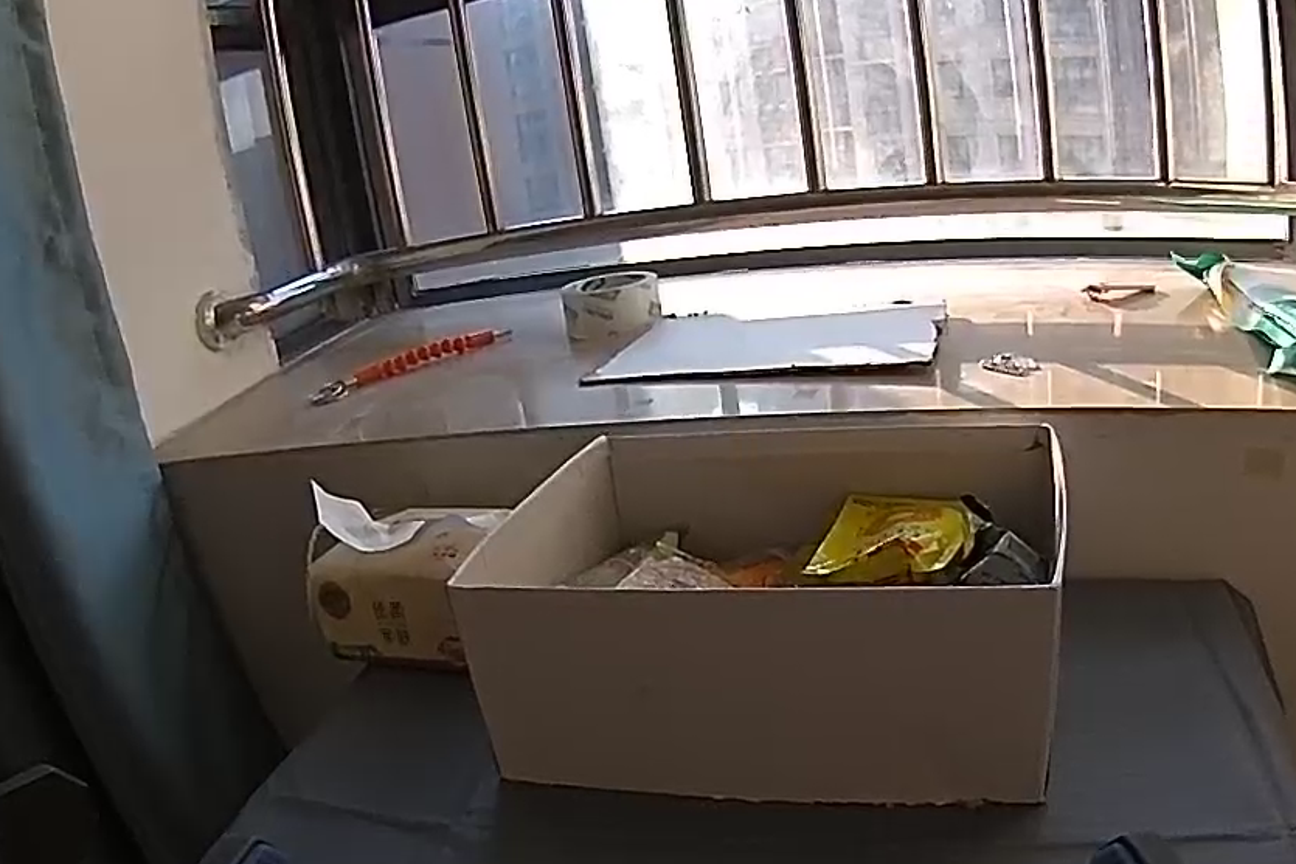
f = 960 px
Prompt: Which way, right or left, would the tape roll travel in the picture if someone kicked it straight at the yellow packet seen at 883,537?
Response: right

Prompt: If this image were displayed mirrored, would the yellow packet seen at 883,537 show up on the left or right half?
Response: left

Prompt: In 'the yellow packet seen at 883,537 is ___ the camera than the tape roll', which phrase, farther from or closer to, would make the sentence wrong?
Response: farther from

